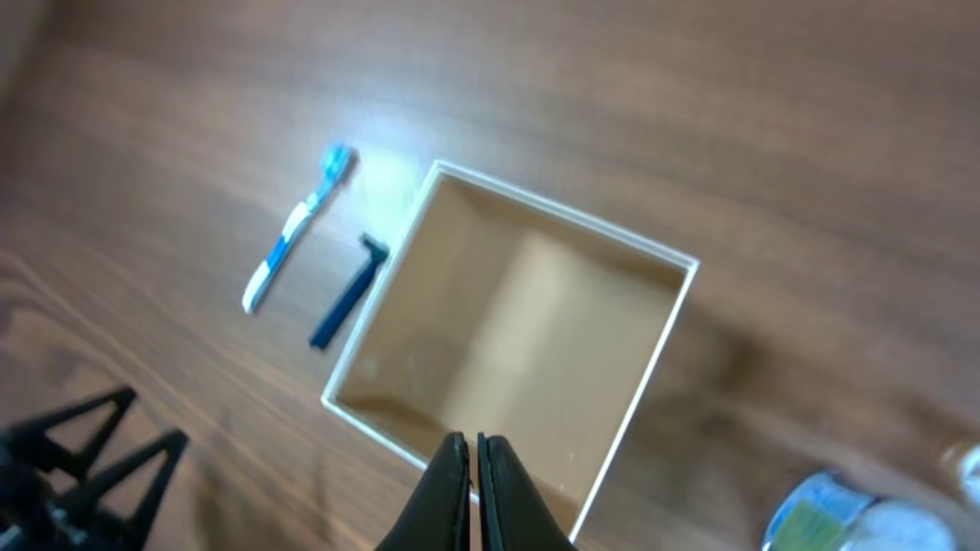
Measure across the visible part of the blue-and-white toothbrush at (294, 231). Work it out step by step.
Real size ≈ 18.8 cm
Edges: (247, 310), (345, 146)
Size in pixels = √((345 − 247)² + (310 − 146)²) = 191 px
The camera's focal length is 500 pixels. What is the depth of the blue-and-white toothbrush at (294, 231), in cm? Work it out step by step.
Depth = focal length × real size ÷ size in pixels = 500 × 18.8 ÷ 191 = 49.2 cm
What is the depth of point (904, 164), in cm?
36.2
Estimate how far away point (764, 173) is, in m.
0.39
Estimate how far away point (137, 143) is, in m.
0.57
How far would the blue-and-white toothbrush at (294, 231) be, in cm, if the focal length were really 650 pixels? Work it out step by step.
Depth = focal length × real size ÷ size in pixels = 650 × 18.8 ÷ 191 = 64.0 cm
